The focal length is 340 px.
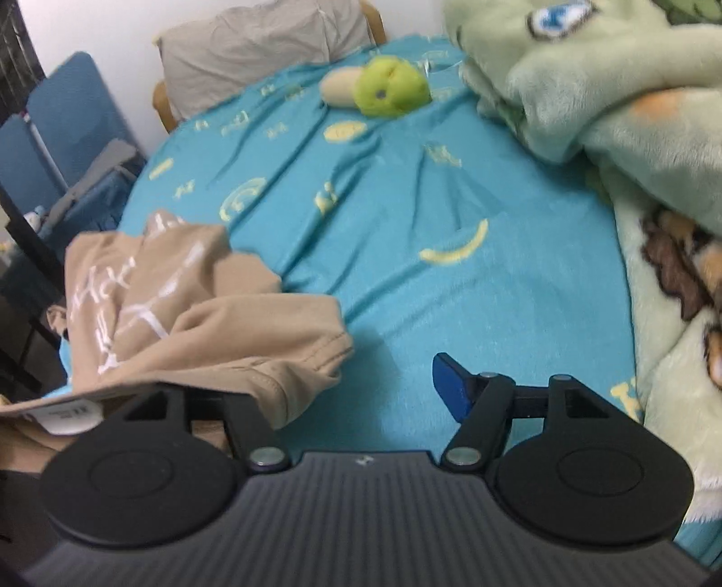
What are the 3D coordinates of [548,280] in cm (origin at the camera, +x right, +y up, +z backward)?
(13.1, 0.1, -21.7)

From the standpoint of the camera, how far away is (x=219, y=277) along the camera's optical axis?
223mm

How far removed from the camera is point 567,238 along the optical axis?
0.778 feet

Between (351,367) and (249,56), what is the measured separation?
1000 millimetres

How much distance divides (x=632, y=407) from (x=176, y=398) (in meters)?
0.231

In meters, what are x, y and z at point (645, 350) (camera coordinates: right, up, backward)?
(0.184, -0.046, -0.160)

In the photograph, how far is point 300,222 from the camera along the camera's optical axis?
30.6cm

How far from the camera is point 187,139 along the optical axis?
69.6cm

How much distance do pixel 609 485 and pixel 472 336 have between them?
16.3cm

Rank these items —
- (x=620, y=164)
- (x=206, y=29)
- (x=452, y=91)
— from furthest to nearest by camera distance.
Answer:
(x=206, y=29) > (x=452, y=91) > (x=620, y=164)

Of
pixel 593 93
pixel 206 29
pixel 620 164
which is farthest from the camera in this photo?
pixel 206 29

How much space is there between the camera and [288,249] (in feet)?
0.921

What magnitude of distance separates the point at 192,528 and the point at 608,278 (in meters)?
0.275

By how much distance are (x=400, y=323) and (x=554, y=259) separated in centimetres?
13.0

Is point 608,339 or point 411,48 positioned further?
point 411,48

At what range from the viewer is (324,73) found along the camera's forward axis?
755 millimetres

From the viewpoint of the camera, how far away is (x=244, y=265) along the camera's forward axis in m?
0.230

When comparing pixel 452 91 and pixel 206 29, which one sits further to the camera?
pixel 206 29

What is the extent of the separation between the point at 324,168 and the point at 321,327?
0.280 metres

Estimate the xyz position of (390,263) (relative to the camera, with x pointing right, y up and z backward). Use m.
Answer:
(0.018, 0.014, -0.257)

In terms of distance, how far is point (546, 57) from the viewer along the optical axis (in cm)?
18.9

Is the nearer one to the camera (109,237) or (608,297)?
(608,297)

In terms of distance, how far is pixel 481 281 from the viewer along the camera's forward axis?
224 millimetres
